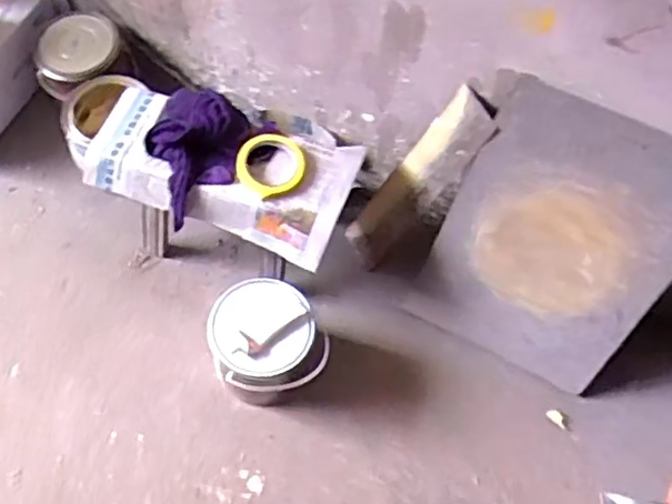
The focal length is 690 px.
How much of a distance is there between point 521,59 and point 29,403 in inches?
36.03

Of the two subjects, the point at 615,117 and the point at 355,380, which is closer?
the point at 615,117

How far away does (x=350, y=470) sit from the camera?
1.08m

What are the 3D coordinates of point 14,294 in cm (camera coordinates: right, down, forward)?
(-57.6, 7.7, 118.5)

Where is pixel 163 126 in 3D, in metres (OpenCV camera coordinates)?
(-0.252, -0.184, 0.984)

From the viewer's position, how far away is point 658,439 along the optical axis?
45.39 inches

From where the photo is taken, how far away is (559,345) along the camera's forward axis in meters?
1.12

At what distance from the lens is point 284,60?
1113mm

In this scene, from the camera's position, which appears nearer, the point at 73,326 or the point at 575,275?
the point at 575,275

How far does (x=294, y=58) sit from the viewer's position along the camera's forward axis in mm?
1096

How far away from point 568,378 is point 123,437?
71.0cm

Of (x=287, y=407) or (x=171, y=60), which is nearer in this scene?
(x=287, y=407)

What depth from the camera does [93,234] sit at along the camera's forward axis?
1244 mm

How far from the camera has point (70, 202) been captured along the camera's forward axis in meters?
1.27

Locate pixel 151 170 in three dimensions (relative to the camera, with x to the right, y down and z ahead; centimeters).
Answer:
(-27.3, -12.0, 99.2)

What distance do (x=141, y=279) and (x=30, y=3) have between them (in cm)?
60.2

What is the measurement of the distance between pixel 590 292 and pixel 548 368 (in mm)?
155

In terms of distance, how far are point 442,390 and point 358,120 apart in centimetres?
47.4

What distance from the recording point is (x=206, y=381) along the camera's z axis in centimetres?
111.4

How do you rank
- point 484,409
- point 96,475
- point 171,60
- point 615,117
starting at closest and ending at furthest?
point 615,117
point 96,475
point 484,409
point 171,60

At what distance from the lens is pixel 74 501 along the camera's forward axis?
100.5 centimetres

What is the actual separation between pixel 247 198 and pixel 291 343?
0.718 feet

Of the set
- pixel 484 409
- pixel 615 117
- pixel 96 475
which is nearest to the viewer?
pixel 615 117
